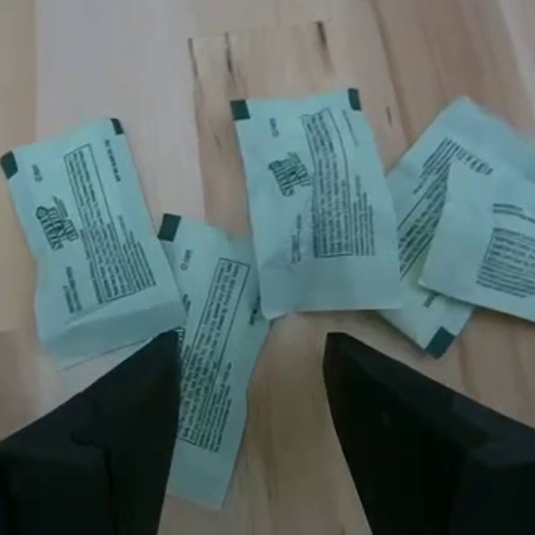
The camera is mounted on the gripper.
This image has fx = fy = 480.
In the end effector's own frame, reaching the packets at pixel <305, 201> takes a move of 12 mm right, 32 mm up and 18 mm forward.
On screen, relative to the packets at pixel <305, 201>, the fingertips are lower.
